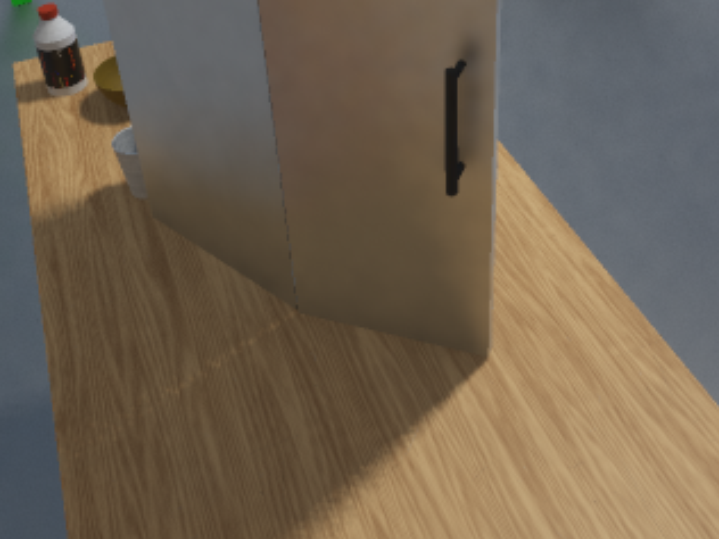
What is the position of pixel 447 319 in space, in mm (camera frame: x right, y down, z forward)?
(90, 52, 1111)

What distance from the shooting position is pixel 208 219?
4.075ft

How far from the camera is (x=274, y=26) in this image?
0.95 meters

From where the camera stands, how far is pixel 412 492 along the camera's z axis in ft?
3.28

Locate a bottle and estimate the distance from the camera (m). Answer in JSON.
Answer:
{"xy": [58, 53], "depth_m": 1.565}

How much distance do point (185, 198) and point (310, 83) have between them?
13.31 inches

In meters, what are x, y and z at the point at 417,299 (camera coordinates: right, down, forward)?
(0.060, 0.031, 1.108)

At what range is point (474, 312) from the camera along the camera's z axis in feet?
3.58

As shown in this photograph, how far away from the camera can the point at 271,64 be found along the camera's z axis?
98.0 cm

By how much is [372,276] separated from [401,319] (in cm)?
6.2

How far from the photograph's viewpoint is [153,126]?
121.9cm

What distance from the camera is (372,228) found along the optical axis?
106.7 centimetres

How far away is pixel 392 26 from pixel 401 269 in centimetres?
27.9

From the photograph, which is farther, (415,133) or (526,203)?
(526,203)

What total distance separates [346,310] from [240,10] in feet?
1.18

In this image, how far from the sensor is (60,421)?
1.08 metres
